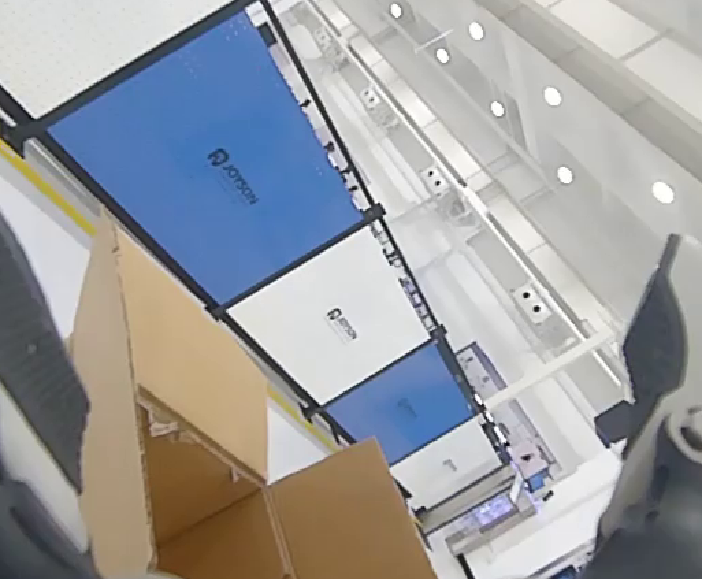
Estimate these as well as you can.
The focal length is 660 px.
Determine whether the spot at [645, 44] is located at a distance greater than 400 cm from the camera. (yes/no) Answer: Yes
Find the distance between the spot at [25, 95] and the camera. Answer in centimeters. Answer: About 243 cm
As seen in the photo, which lies farther from the camera: the spot at [311, 374] or the spot at [307, 284]? Answer: The spot at [311, 374]
From the camera's point of view, is the spot at [341, 363] or the spot at [528, 401] farther away? Answer: The spot at [528, 401]
Estimate how far from the lens the spot at [392, 400] is. Answer in centimeters. Answer: About 504 cm
how far between the spot at [307, 284] and the spot at [645, 44]
Answer in centimeters. Answer: About 728 cm
Next, the distance between the spot at [25, 95] and the spot at [341, 363]. Answer in centimeters. Answer: About 266 cm
Using depth, how far is the spot at [392, 400] from the spot at [528, 401]? Answer in centimeters. Answer: About 525 cm
